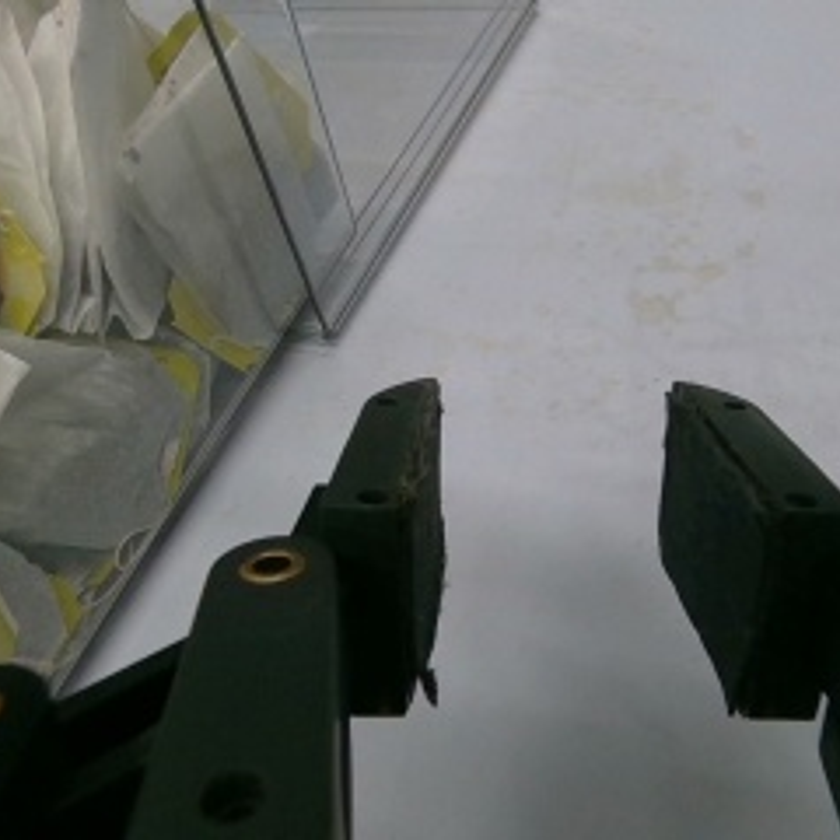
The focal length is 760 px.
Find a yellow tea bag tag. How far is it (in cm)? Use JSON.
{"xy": [15, 257], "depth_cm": 12.4}
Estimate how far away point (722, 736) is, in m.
0.119
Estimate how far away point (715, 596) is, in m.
0.082
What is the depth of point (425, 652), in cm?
8.3
